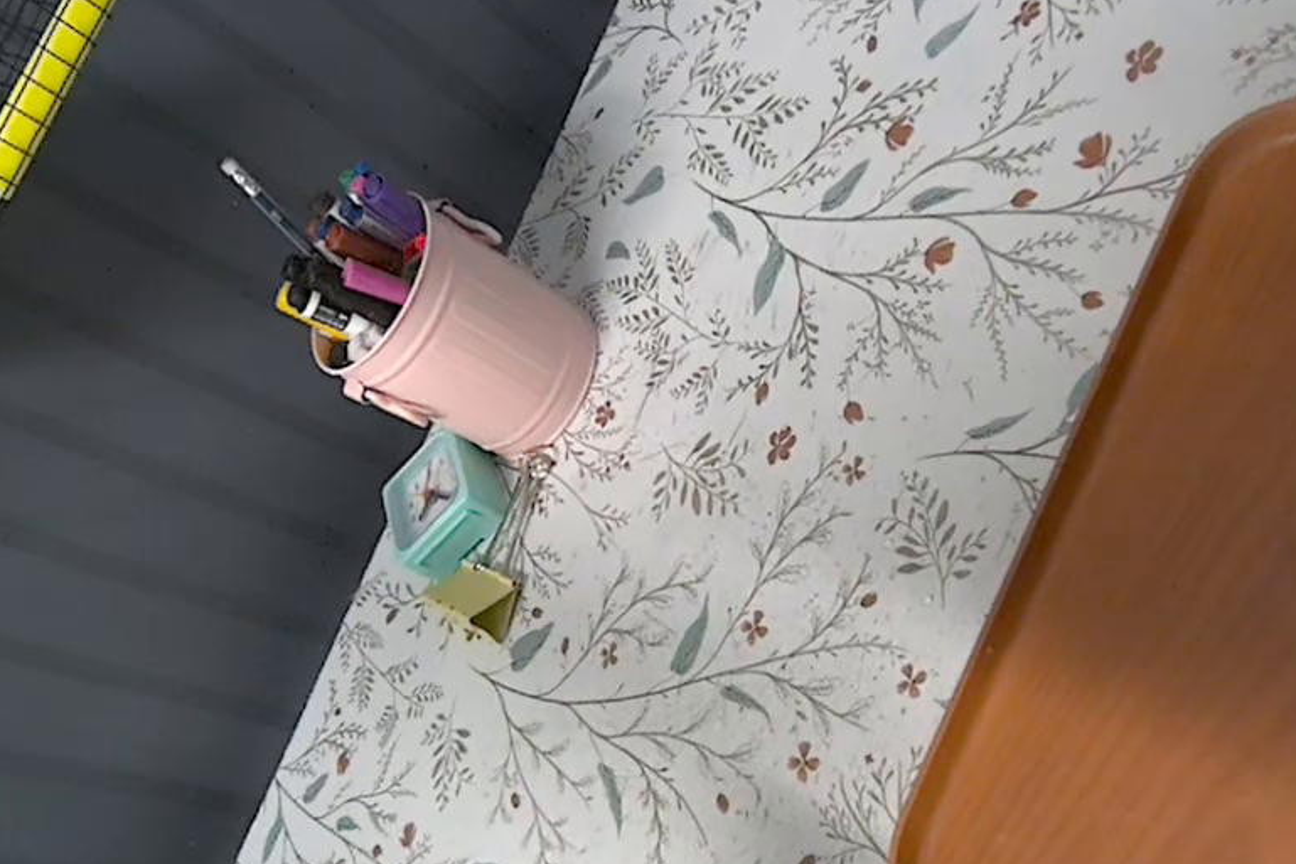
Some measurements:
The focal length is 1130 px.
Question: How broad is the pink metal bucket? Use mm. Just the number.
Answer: 105

